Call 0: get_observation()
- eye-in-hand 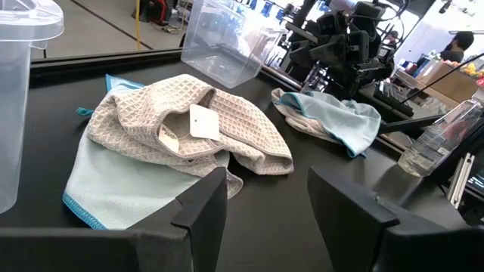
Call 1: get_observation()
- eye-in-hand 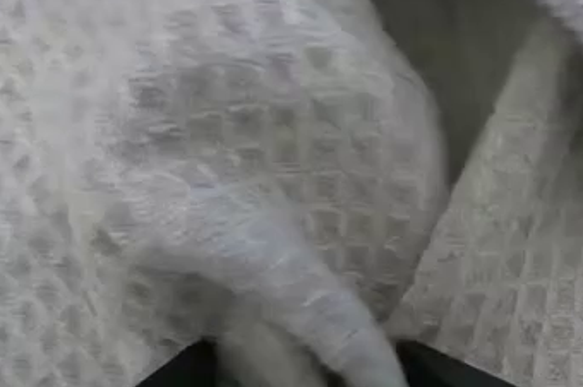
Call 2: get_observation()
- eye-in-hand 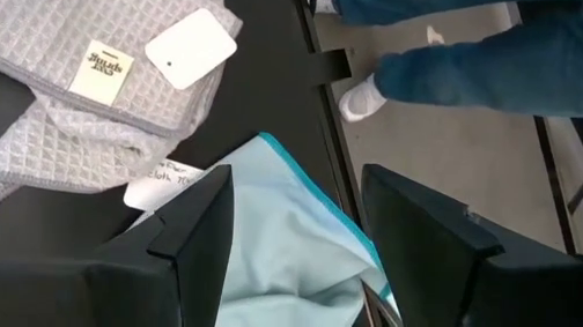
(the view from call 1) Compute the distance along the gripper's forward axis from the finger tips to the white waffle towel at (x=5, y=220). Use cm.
~0.9 centimetres

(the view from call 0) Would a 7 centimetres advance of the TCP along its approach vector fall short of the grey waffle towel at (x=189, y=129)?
yes

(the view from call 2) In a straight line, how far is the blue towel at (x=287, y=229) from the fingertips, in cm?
~13.7 centimetres

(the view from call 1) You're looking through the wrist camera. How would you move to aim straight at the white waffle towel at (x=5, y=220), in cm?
5.8 centimetres left; 2.9 centimetres up

